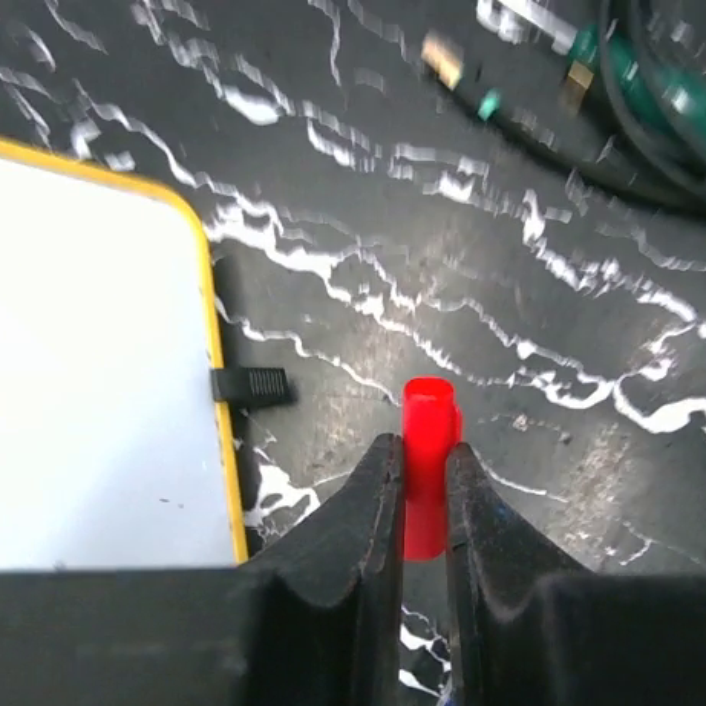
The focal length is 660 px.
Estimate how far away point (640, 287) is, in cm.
29.5
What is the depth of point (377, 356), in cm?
28.7
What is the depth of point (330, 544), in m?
0.087
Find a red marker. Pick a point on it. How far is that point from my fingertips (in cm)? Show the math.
Where the fingertips would meet: at (424, 453), depth ~ 14.9 cm
Red marker: at (428, 421), depth ~ 13.9 cm
Forward = object depth - fingertip depth = 13.9 - 14.9 = -1.0 cm
Right of the fingertips ~ 0.1 cm
Down from the fingertips ~ -0.8 cm
Straight-line distance = sqrt(forward**2 + right**2 + down**2) = sqrt((-1.0)**2 + 0.1**2 + (-0.8)**2) = 1.3 cm
